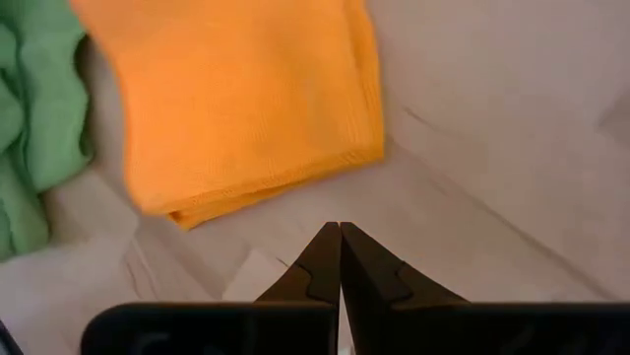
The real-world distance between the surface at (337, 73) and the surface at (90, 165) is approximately 20 centimetres.
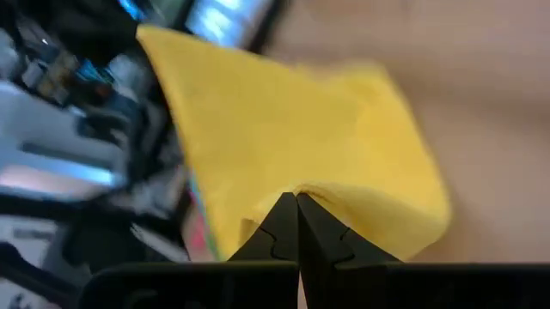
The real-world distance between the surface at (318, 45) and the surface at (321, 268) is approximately 46 centimetres.
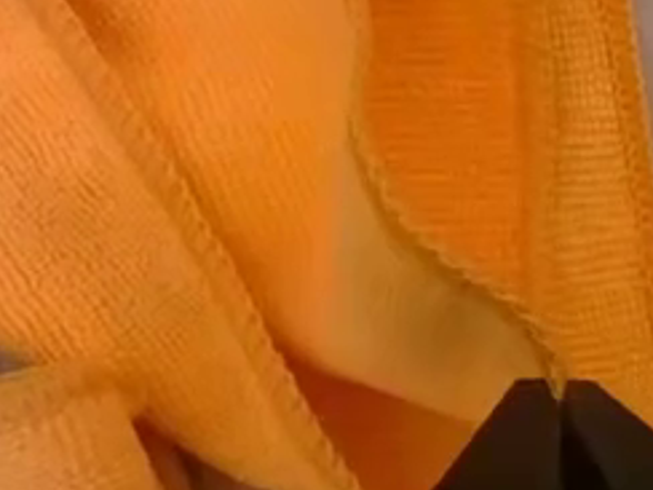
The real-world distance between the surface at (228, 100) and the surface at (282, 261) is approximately 3 centimetres.
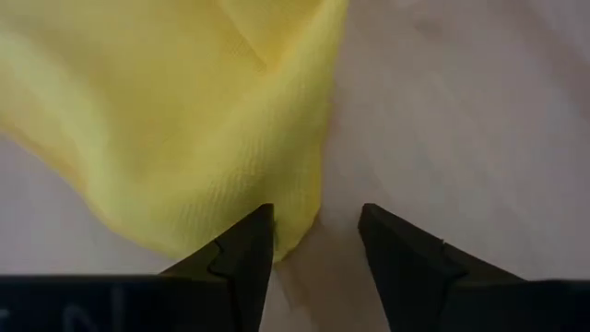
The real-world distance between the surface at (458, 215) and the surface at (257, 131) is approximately 8 centimetres.
